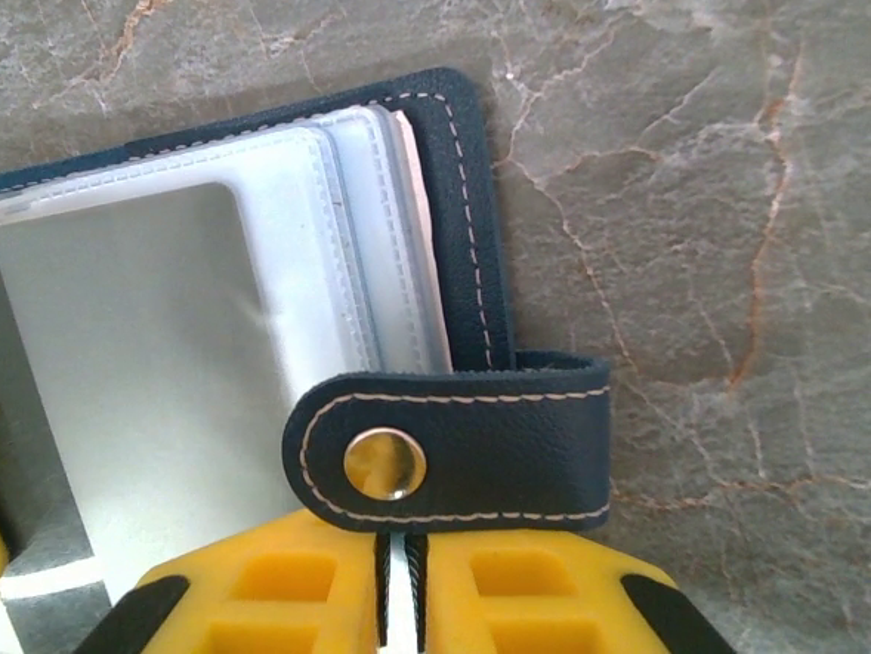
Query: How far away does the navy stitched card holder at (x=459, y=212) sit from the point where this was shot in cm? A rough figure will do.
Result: 8 centimeters
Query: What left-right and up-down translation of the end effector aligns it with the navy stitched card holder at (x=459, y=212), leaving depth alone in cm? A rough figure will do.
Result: 1 centimeter right, 5 centimeters up
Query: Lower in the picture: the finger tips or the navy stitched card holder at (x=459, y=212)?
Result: the finger tips
